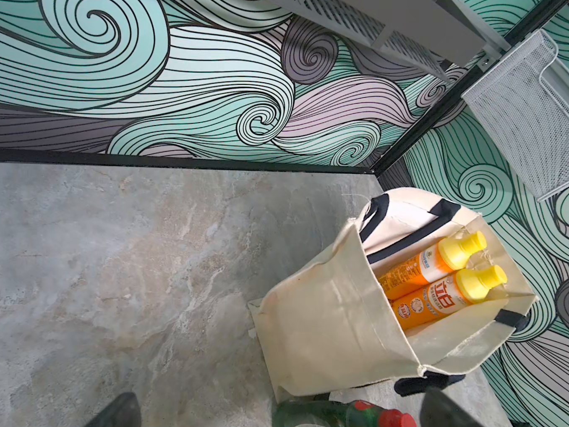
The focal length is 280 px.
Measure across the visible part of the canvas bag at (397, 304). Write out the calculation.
Physical size ≈ 40.1 cm
Opposite edges: (291, 395), (490, 227)
Size in pixels = √((490 − 291)² + (395 − 227)²) = 260 px
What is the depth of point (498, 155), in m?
0.68
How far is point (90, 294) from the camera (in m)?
0.37
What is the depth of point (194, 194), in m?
0.52
